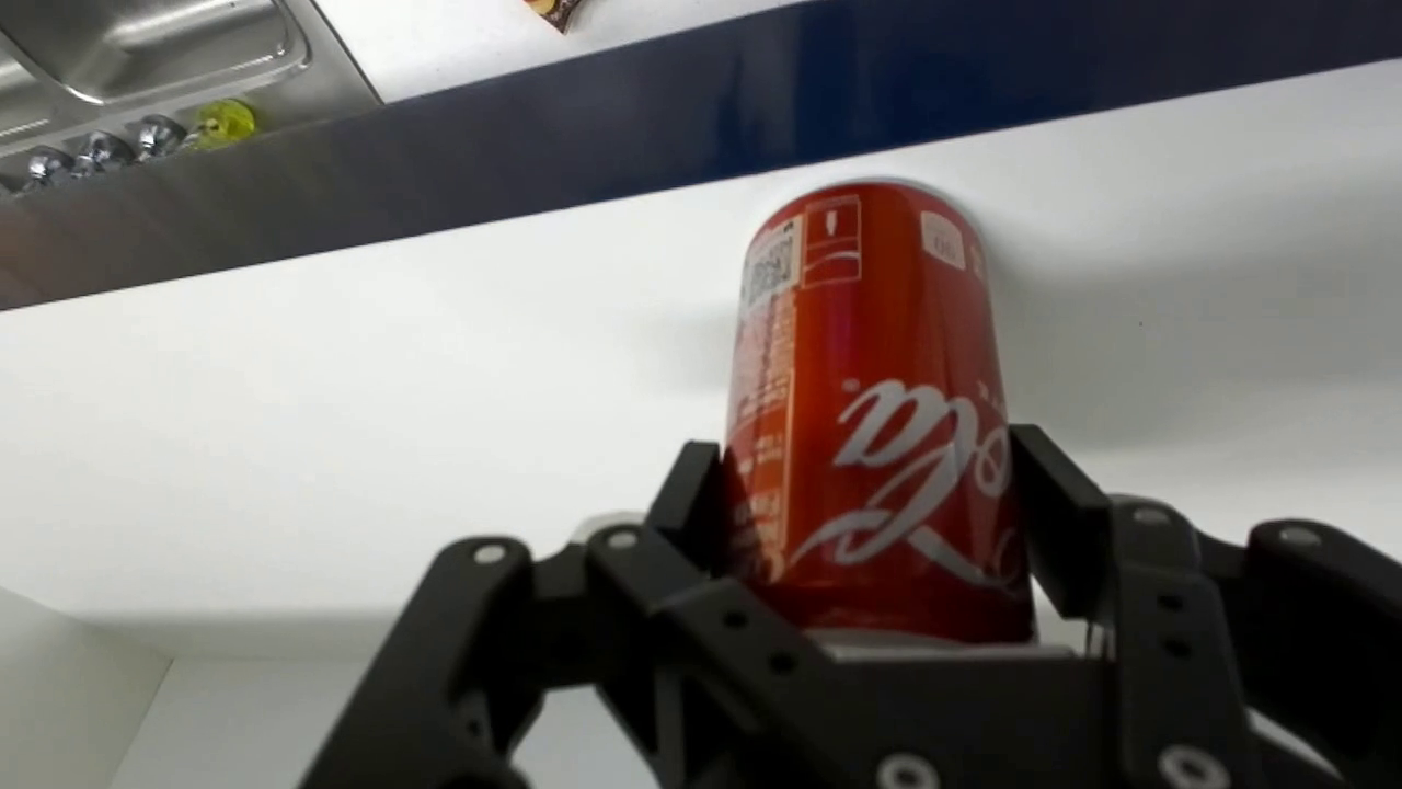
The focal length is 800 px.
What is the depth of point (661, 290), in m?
0.21
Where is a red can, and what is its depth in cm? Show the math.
Position in the image: (877, 329)
Opposite edges: (727, 440), (1005, 403)
Size in the image = sqrt((1005 - 727)**2 + (440 - 403)**2) = 280 px
Real size ~ 5.2 cm
Depth = focal length * real size / size in the image = 800 * 5.2 / 280 = 14.9 cm
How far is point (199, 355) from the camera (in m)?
0.26
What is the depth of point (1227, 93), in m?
0.15
